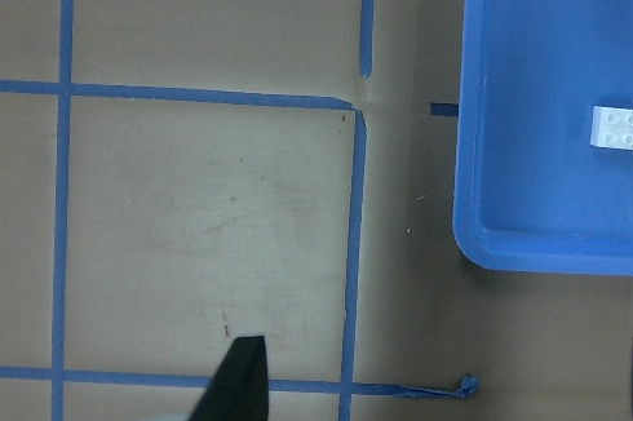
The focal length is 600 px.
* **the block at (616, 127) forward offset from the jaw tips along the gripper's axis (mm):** 324
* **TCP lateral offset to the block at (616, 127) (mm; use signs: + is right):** 153
